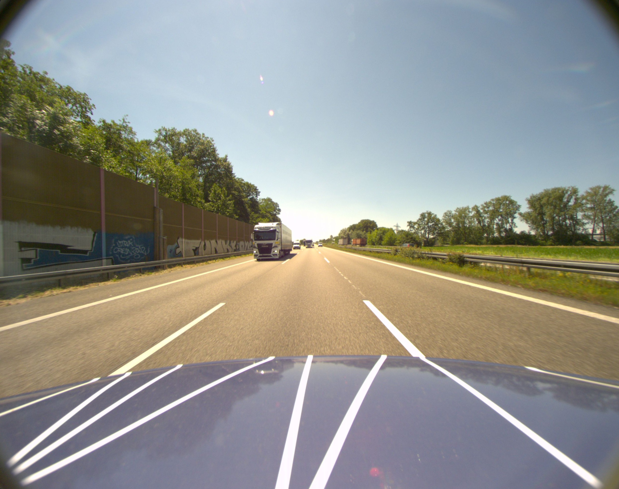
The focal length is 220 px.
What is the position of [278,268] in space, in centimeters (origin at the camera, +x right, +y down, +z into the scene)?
(-230, 148, 1529)

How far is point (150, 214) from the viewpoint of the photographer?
1547 cm

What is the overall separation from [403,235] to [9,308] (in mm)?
81205

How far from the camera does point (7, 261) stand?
820 centimetres

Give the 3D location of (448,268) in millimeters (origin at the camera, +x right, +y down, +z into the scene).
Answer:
(6970, 1108, 10979)

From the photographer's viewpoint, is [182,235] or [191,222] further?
[191,222]

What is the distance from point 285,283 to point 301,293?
213 centimetres

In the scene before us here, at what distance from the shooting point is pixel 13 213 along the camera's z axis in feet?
27.5

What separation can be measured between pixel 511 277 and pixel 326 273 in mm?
7898

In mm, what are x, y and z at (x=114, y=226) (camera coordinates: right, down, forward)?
(-11412, -1156, 12633)

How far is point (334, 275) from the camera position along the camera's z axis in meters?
10.9

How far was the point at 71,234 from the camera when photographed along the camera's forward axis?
10401 millimetres

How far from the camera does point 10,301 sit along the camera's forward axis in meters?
7.38

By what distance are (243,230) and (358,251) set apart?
867 inches

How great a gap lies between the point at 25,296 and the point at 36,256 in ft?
6.97

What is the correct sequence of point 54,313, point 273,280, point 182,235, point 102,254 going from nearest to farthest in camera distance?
point 54,313
point 273,280
point 102,254
point 182,235

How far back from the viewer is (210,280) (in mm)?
10641

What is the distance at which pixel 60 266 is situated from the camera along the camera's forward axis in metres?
9.94

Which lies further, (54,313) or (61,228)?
(61,228)

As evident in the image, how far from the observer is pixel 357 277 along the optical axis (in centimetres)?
1028

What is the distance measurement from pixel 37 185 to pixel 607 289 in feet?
67.1

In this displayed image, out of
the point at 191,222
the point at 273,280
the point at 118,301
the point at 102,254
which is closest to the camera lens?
the point at 118,301

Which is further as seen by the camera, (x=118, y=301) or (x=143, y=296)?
(x=143, y=296)
